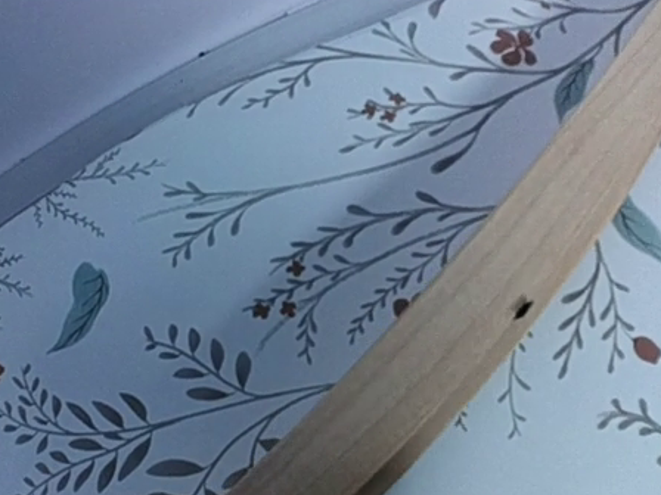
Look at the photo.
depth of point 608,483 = 11cm
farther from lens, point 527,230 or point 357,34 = point 357,34
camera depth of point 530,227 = 10cm
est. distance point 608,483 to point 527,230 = 7cm
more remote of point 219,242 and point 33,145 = point 33,145
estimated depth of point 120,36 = 14cm
